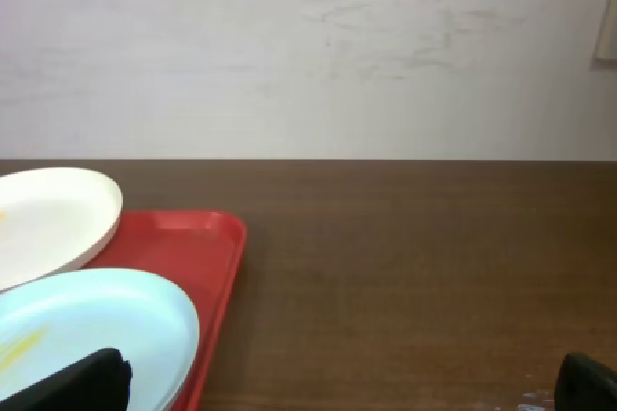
### how far forward along the approach axis is the blue plate located at (42, 342) relative to the finger tips
approximately 178 millimetres

### left shift needed to align gripper with the blue plate located at (42, 342)? Yes or no?
yes

